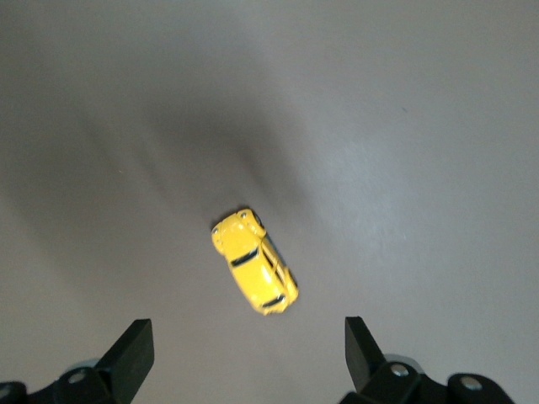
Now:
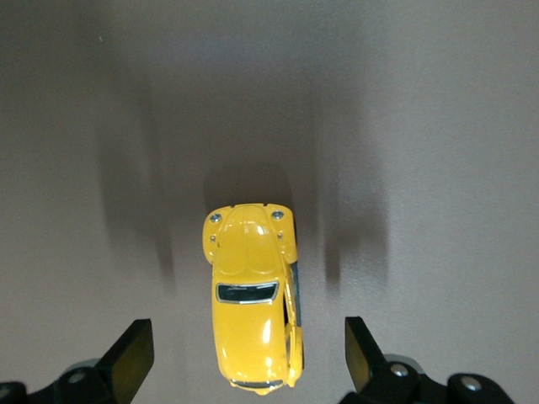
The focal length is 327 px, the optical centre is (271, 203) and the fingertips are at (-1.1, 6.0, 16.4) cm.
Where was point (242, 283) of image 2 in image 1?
[241, 255]
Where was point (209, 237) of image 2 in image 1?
[216, 241]
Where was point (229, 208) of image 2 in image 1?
[221, 224]
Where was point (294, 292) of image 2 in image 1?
[272, 248]
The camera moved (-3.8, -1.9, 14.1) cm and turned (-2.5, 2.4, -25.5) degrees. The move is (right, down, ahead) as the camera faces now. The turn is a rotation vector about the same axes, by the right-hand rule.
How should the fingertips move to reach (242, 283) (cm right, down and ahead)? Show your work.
Same point in image 1: (241, 255)
Lens distortion: small
Corrected for the turn = (241, 255) rotated by (2.5, -2.4, 25.5) degrees = (211, 220)
Parallax in y = 220 - 283 = -63 px
Pixels from centre = 220 - 203 = 17 px
Depth = (focal length * move down - pixels from centre * move ahead) / parallax = (327 * (-1.9) - 17 * 14.1) / (-63) = (-621.3 - 239.7) / (-63) = -861 / (-63) = 13.7 cm
Right of the camera = (x - centre x) * depth / focal length = (242 - 271) * 13.7 / 327 = -1.2 cm
Down from the camera = (y - centre y) * depth / focal length = (283 - 203) * 13.7 / 327 = 3.4 cm
Offset = (right, down, depth) - fingertips = (-1.2, 3.4, 13.7) - (-1.1, 6.0, 16.4) = (-0.1, -2.6, -2.7) cm
Between the fingers? no
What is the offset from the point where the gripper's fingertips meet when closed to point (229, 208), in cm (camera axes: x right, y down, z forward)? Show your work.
Same point in image 1: (221, 224)
Lens distortion: small
Corrected for the turn = (221, 224) rotated by (2.5, -2.4, 25.5) degrees = (206, 184)
Parallax in y = 184 - 208 = -24 px
Pixels from centre = 184 - 203 = -19 px
Depth = (focal length * move down - pixels from centre * move ahead) / parallax = (327 * (-1.9) - (-19) * 14.1) / (-24) = (-621.3 - (-267.9)) / (-24) = -353.4 / (-24) = 14.7 cm
Right of the camera = (x - centre x) * depth / focal length = (229 - 271) * 14.7 / 327 = -1.9 cm
Down from the camera = (y - centre y) * depth / focal length = (208 - 203) * 14.7 / 327 = 0.2 cm
Offset = (right, down, depth) - fingertips = (-1.9, 0.2, 14.7) - (-1.1, 6.0, 16.4) = (-0.8, -5.8, -1.7) cm
Between the fingers? no
